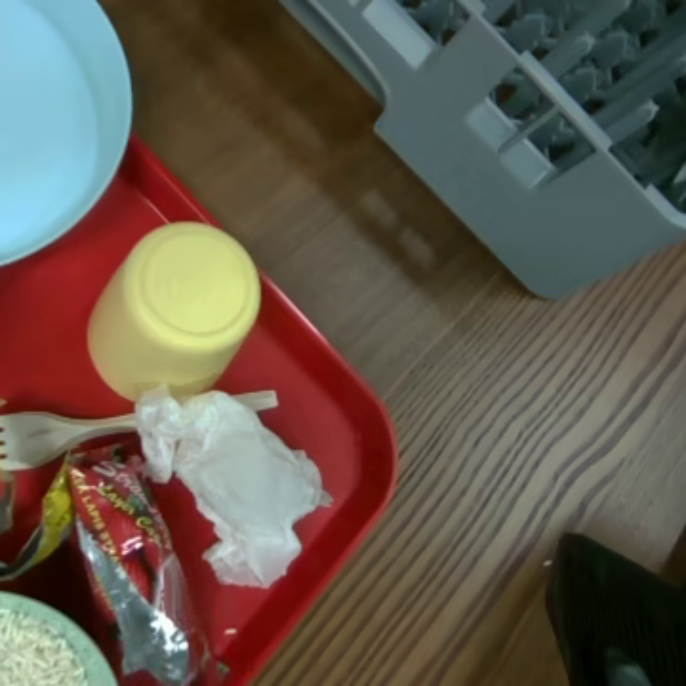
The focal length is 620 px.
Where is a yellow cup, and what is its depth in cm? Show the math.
Location: (174, 313)
Opposite edges: (115, 276), (233, 354)
Span in the image = sqrt((233 - 115)^2 + (354 - 276)^2) = 141 px
Actual span ≈ 5.7 cm
Depth = focal length * actual span / span in the image = 620 * 5.7 / 141 = 25.1 cm
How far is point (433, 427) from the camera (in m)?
0.36
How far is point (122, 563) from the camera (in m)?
0.26
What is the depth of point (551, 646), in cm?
35.5
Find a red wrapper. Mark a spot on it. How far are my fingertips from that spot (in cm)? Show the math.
Where the fingertips would meet: at (248, 564), depth ≈ 9.5 cm
Red wrapper: at (136, 578), depth ≈ 25.8 cm
Forward = object depth - fingertip depth = 25.8 - 9.5 = 16.3 cm
Right of the fingertips ≈ -4.8 cm
Down from the fingertips ≈ 6.4 cm
Straight-line distance = sqrt(forward^2 + right^2 + down^2) = sqrt(16.3^2 + (-4.8)^2 + 6.4^2) = 18.2 cm
